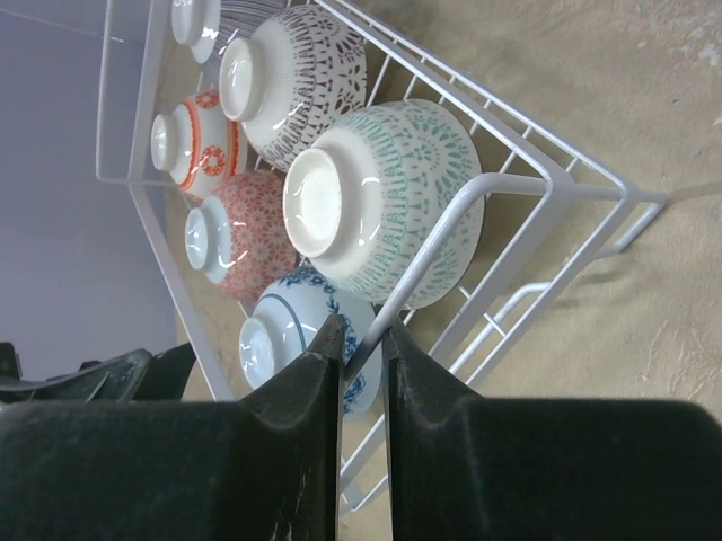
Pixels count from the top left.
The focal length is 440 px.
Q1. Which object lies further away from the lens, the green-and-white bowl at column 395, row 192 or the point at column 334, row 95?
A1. That would be the point at column 334, row 95.

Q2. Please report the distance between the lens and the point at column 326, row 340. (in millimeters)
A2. I'd say 116 millimeters.

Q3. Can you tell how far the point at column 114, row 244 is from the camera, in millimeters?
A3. Looks like 716 millimeters.

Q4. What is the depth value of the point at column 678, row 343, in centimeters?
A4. 19 centimeters from the camera.

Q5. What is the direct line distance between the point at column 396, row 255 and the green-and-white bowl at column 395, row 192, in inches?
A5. Around 1 inch, point to point.

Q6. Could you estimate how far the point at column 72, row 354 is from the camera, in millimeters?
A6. Approximately 666 millimeters.

